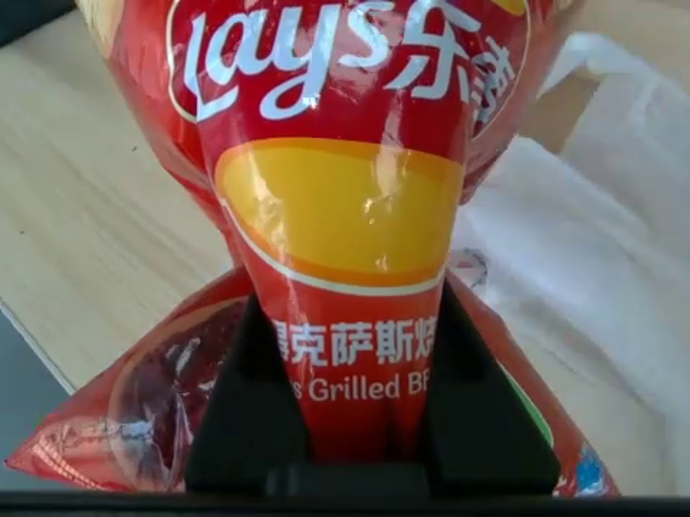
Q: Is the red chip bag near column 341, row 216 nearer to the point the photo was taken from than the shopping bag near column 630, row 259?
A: Yes
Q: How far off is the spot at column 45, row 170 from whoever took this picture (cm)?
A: 48.0 cm
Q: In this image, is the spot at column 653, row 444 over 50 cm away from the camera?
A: No
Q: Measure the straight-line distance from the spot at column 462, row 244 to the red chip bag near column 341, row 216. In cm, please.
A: 29.5 cm
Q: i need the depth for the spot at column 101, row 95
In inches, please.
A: 21.7 in
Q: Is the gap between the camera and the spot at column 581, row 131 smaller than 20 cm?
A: No
